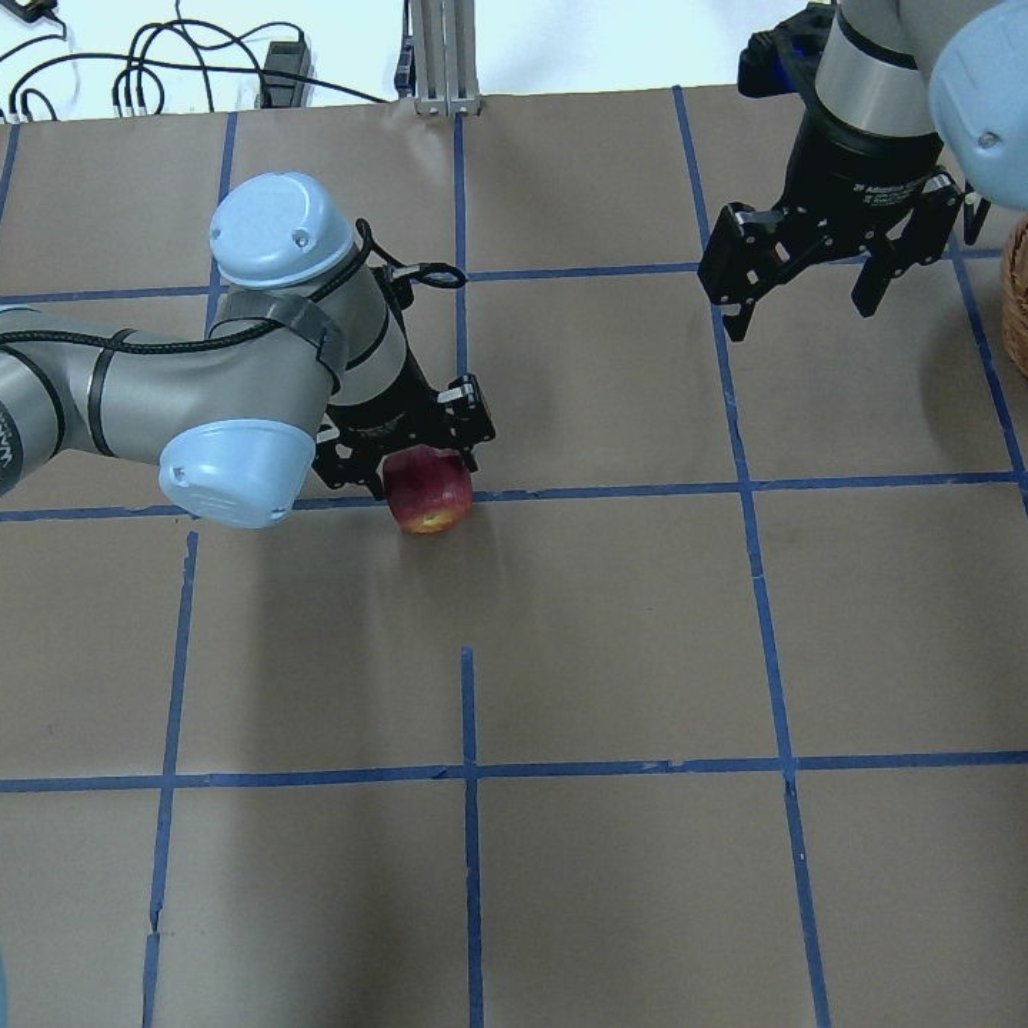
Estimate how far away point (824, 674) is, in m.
0.802
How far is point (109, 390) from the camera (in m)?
0.545
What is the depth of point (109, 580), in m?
0.871
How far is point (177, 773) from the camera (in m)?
0.798
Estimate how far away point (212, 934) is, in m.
0.747
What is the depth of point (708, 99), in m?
1.053
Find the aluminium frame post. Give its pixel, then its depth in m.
(444, 32), 0.972 m
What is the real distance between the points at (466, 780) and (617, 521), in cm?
25.8
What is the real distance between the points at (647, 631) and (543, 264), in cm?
38.6
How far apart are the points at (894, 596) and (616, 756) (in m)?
0.272
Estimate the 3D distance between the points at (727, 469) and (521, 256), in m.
0.299
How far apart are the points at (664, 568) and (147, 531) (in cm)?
45.6
